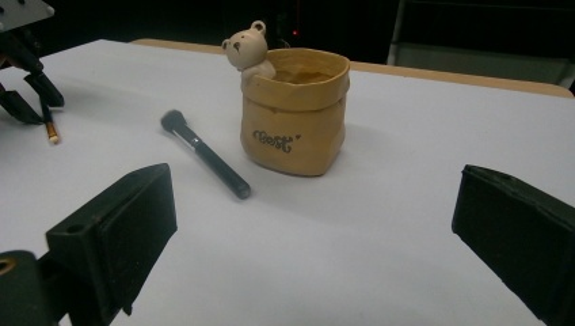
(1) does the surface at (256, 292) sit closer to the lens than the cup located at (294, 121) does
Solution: Yes
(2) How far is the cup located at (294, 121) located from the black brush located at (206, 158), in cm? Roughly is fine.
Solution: Just about 9 cm.
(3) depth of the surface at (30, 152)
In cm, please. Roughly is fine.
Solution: About 28 cm.
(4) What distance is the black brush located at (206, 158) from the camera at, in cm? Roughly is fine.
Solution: 24 cm from the camera.
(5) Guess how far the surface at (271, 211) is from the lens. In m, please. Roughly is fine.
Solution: 0.20 m.
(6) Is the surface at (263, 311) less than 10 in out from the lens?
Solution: Yes
